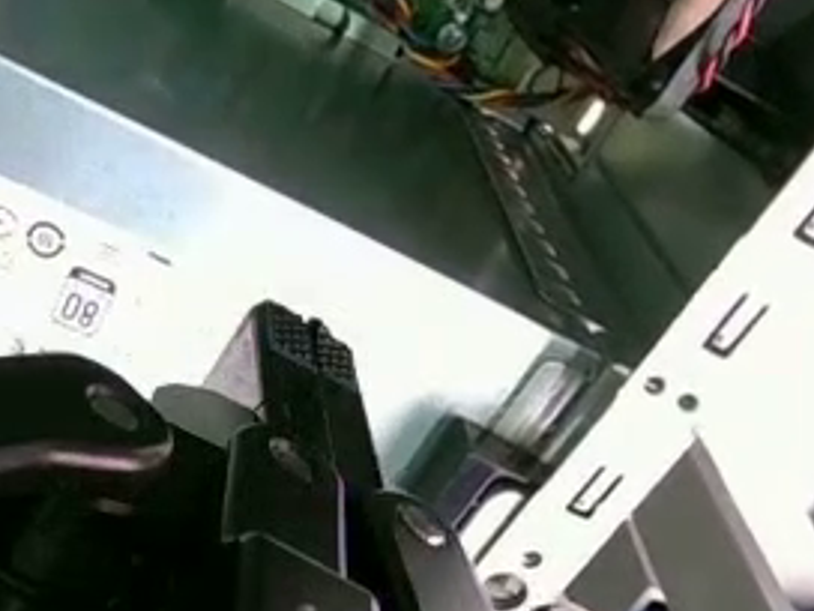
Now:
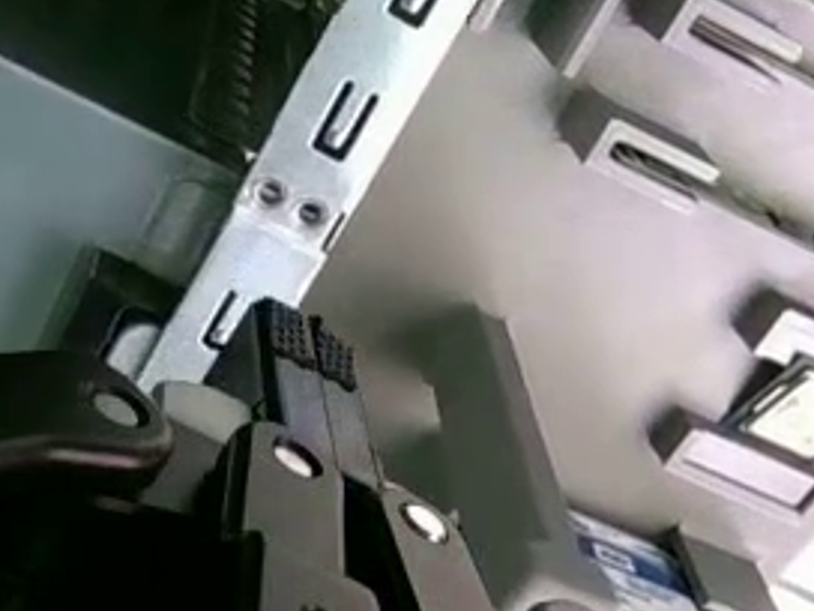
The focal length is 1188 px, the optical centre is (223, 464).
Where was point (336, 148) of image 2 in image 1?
[723, 348]
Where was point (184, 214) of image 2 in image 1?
[543, 389]
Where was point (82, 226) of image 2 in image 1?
[446, 397]
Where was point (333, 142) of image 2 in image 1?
[721, 343]
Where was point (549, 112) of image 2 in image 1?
hidden
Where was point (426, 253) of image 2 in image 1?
hidden
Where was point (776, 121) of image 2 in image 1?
out of view
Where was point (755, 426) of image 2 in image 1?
out of view
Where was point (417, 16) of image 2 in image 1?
out of view
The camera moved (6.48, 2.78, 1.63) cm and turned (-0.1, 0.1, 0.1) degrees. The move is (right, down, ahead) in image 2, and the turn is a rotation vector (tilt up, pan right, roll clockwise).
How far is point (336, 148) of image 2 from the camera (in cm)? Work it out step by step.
In image 1: (723, 348)
Lens distortion: small
With the camera's turn undone = (723, 348) rotated by (0.1, -0.1, -0.1) degrees = (720, 345)
Shift in x = 720 − 336 = 384 px
Pixels from centre = 720 − 223 = 497 px
Depth = (focal length × move right − pixels from centre × move ahead) / shift = (1188 × 6.48 − 497 × 1.63) / 384 = (7698.24 − 810.11) / 384 = 6888.13 / 384 = 17.9 cm
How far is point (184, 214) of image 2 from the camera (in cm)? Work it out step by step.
In image 1: (543, 389)
Lens distortion: small
With the camera's turn undone = (543, 389) rotated by (0.1, -0.1, -0.1) degrees = (541, 386)
Shift in x = 541 − 184 = 357 px
Pixels from centre = 541 − 223 = 318 px
Depth = (focal length × move right − pixels from centre × move ahead) / shift = (1188 × 6.48 − 318 × 1.63) / 357 = (7698.24 − 518.34) / 357 = 7179.9 / 357 = 20.1 cm
